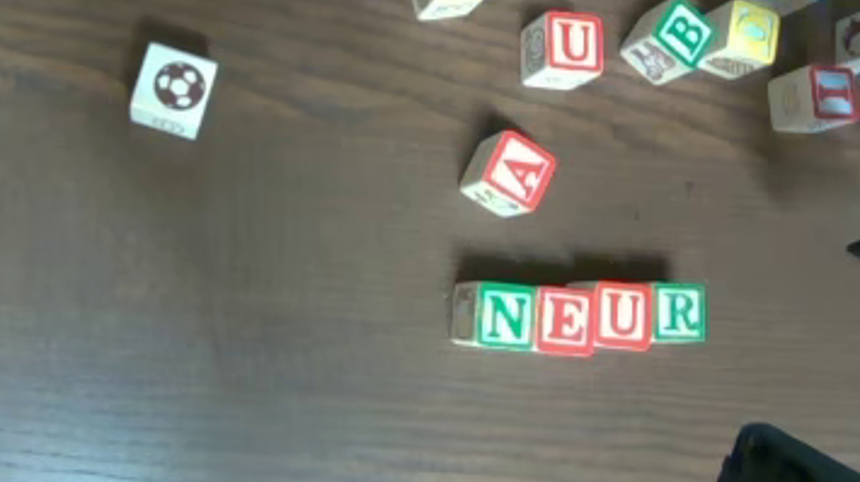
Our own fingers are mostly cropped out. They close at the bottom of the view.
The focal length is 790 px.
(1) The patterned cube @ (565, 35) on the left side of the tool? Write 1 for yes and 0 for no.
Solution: 0
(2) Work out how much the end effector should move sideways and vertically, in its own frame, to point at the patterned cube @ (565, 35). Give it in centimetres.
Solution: 10.7 cm right / 2.9 cm down
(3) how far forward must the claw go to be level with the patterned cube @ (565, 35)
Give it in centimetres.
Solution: 31.1 cm
